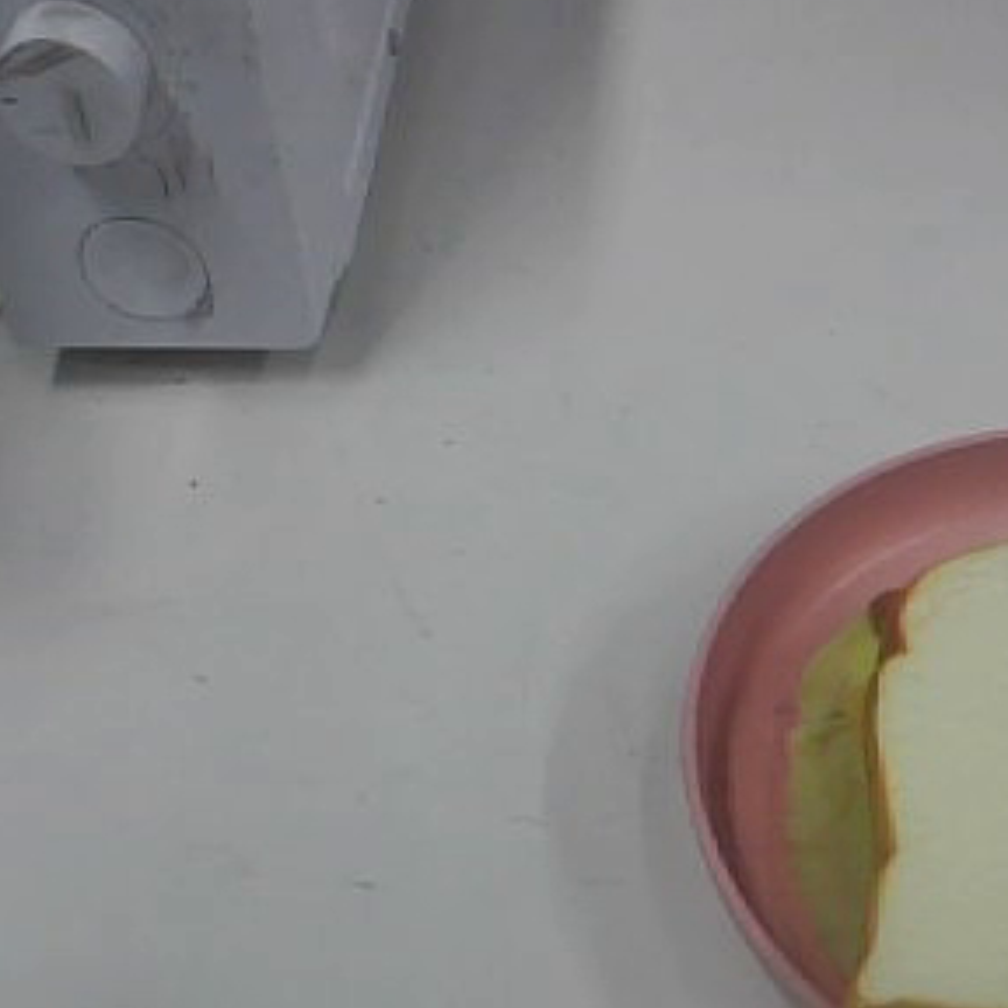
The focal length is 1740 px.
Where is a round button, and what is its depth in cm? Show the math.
Position in the image: (145, 267)
Endpoints: (82, 267), (204, 267)
Span in pixels = 204 − 82 = 122 px
True span ≈ 3.5 cm
Distance from the camera = focal length × true span ÷ span in pixels = 1740 × 3.5 ÷ 122 = 49.9 cm
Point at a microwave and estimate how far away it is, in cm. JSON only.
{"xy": [113, 117], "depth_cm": 44.3}
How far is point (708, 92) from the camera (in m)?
0.637
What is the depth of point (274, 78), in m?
0.460
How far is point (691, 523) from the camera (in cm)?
49.1
